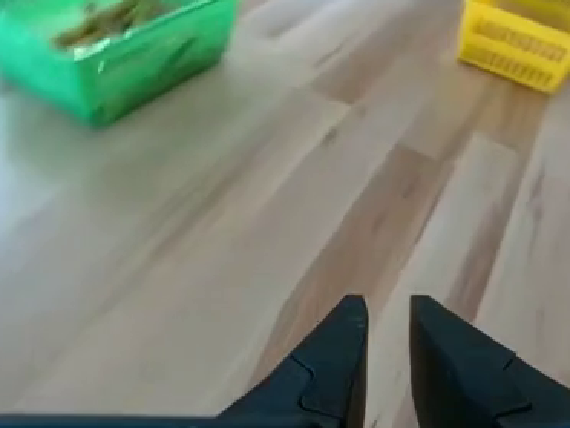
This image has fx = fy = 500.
Of the point at (242, 286) and the point at (262, 126), the camera is farther from the point at (262, 126).
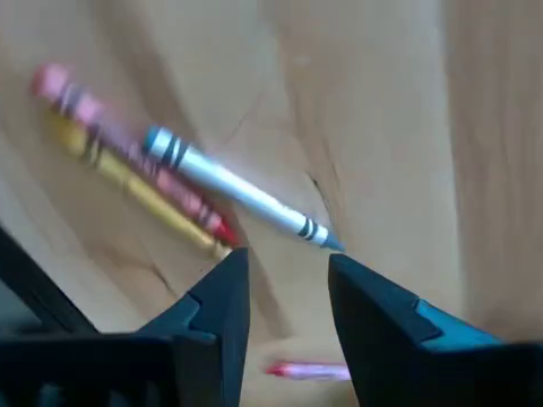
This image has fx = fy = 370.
Of the greyish crayon at (235, 196) and the point at (364, 302), the camera is farther from the greyish crayon at (235, 196).
